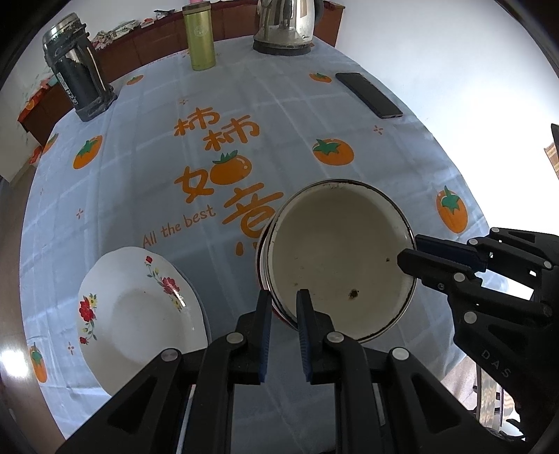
sensor-to-surface at (306, 162) distance: 0.278m.
far object the surface at (383, 283) vs the surface at (310, 304): The surface at (383, 283).
depth order the surface at (393, 174) vs the surface at (324, 408) - farther: The surface at (393, 174).
camera proximity the surface at (321, 196) vs the surface at (421, 274): The surface at (421, 274).
the surface at (310, 304)–the surface at (393, 174) distance: 0.273m.
